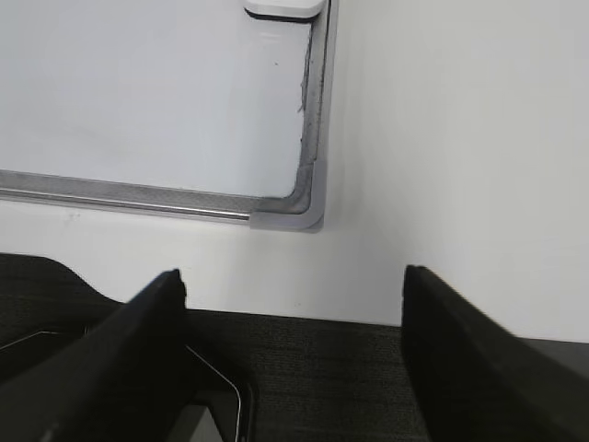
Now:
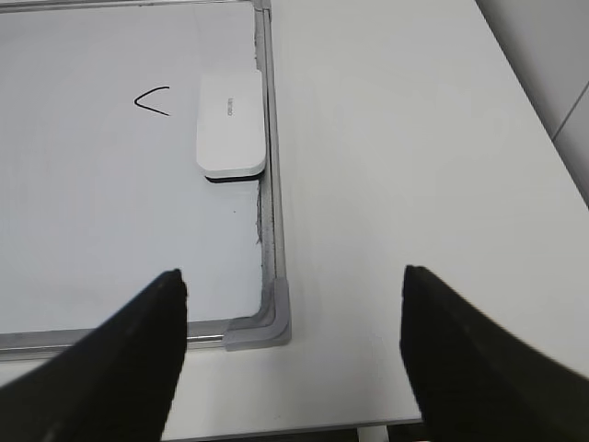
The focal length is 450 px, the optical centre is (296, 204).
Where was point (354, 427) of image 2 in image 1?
[372, 328]
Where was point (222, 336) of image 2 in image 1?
[248, 216]
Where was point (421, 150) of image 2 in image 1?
[522, 17]
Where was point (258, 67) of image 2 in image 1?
out of view
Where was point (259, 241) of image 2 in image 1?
[301, 109]
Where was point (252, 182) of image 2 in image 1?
[303, 26]
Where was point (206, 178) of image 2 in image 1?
[246, 11]
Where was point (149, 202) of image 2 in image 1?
[174, 32]
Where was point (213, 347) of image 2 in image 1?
[237, 224]
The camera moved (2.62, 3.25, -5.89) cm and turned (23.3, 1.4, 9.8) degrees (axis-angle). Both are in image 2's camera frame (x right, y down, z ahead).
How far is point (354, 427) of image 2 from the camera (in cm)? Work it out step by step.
In image 1: (372, 328)
Lens distortion: small
Without the rotation = (372, 328) rotated by (-23.3, -1.4, -9.8) degrees = (419, 543)
Shift in y = 543 - 427 = 116 px
Pixels from centre = 543 - 204 = 339 px
Depth = (focal length * move down - pixels from centre * move ahead) / shift = (450 * 3.25 - 339 * (-5.89)) / 116 = (1462.5 - (-1996.71)) / 116 = 3459.21 / 116 = 29.8 cm
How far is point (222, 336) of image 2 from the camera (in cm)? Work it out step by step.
In image 1: (248, 216)
Lens distortion: small
Without the rotation = (248, 216) rotated by (-23.3, -1.4, -9.8) degrees = (251, 422)
Shift in y = 422 - 336 = 86 px
Pixels from centre = 422 - 204 = 218 px
Depth = (focal length * move down - pixels from centre * move ahead) / shift = (450 * 3.25 - 218 * (-5.89)) / 86 = (1462.5 - (-1284.02)) / 86 = 2746.52 / 86 = 31.9 cm
